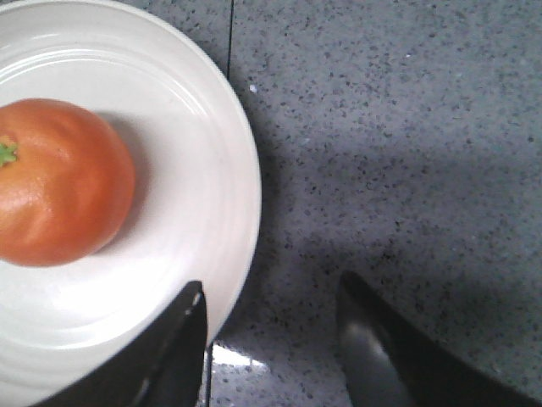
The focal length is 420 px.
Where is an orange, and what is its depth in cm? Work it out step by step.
Pixel: (69, 174)
Opposite edges: (67, 103), (67, 262)
Apparent span = 262 - 103 = 159 px
True span ≈ 6.7 cm
Distance = focal length · true span / apparent span = 420 · 6.7 / 159 = 17.7 cm
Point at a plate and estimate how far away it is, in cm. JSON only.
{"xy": [104, 57], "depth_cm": 22.4}
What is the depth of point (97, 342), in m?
0.200
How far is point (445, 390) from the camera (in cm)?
6.3
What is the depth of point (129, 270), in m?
0.209
